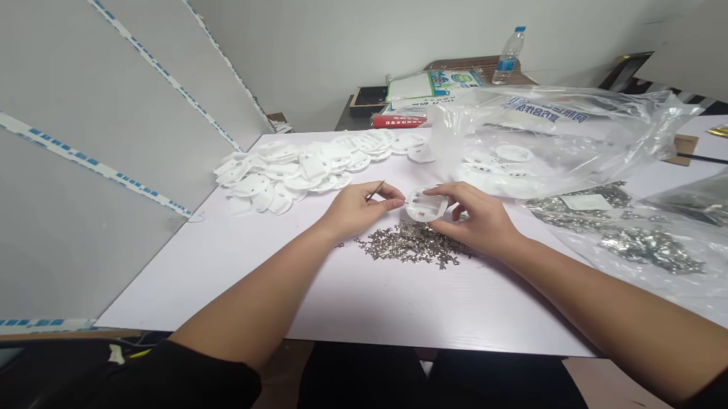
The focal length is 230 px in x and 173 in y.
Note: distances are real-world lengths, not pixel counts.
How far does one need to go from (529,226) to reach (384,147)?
0.33 metres

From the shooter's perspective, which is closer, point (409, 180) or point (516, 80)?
point (409, 180)

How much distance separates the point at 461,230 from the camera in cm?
27.8

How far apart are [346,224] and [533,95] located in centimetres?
42.2

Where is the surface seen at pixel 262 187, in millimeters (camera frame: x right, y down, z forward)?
(-185, -41, 426)

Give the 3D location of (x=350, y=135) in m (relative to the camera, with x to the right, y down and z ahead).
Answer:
(-0.030, -0.203, 0.502)

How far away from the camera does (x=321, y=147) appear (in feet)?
1.54

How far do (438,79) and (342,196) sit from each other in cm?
96.9

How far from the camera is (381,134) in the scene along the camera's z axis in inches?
18.99

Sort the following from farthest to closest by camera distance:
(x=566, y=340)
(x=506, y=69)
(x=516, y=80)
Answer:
(x=516, y=80) → (x=506, y=69) → (x=566, y=340)

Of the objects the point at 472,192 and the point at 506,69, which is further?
the point at 506,69

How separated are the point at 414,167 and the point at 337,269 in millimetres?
306

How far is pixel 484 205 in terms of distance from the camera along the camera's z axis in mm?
257

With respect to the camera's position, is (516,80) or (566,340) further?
(516,80)

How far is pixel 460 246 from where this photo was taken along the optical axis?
0.33 m

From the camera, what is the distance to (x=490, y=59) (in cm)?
101.8

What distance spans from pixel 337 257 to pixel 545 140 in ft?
1.63

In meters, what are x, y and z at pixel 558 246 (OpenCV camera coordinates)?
(0.275, 0.080, 0.320)

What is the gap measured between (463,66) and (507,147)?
87.7 cm

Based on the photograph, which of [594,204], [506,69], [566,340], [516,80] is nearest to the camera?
[566,340]

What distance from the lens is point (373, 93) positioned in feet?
3.52

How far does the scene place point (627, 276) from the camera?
0.28m

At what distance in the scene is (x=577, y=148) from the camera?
398 millimetres
